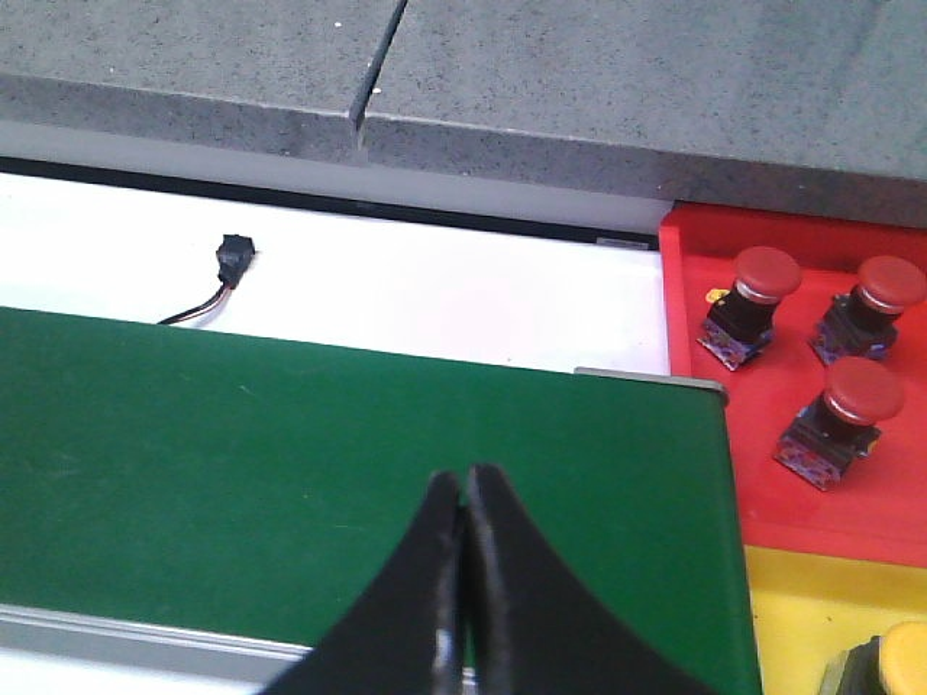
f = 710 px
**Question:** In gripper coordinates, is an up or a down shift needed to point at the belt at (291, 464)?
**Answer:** down

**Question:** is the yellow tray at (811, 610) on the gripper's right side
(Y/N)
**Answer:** Y

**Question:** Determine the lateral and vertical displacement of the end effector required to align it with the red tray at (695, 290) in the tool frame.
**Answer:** right by 160 millimetres / down by 78 millimetres

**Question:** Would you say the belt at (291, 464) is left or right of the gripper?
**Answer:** left

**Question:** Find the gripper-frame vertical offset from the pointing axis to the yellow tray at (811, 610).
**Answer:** down by 190 millimetres

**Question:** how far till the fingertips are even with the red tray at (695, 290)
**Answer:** 381 millimetres

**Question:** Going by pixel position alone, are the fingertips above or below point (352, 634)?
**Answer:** above

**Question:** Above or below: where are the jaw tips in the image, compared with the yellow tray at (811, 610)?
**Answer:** above

